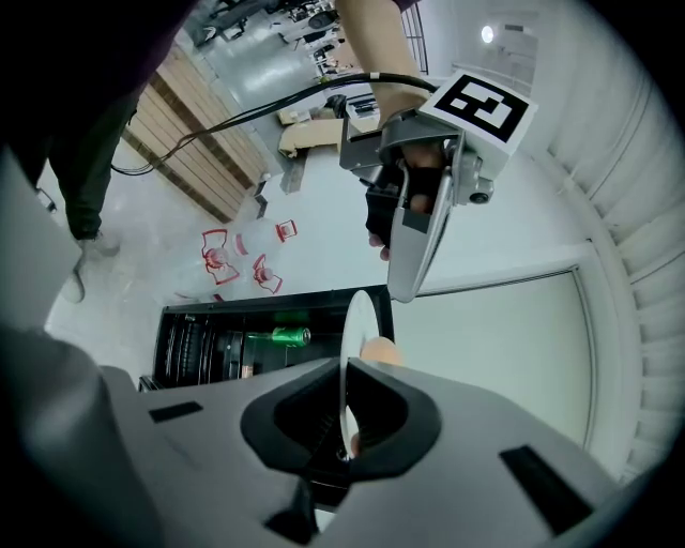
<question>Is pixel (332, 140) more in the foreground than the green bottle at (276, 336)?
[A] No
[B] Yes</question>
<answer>A</answer>
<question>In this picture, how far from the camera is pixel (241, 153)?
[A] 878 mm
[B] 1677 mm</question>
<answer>A</answer>
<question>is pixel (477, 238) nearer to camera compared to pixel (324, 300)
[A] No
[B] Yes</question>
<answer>A</answer>
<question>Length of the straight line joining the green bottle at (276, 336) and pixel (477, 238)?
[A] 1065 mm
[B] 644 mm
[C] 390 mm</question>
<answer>A</answer>
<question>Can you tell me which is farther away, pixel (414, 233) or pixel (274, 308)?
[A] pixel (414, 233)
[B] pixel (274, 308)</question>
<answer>B</answer>
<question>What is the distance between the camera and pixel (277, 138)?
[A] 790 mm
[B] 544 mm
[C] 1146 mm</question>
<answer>C</answer>
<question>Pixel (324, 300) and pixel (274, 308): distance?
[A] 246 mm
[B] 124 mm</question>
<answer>B</answer>
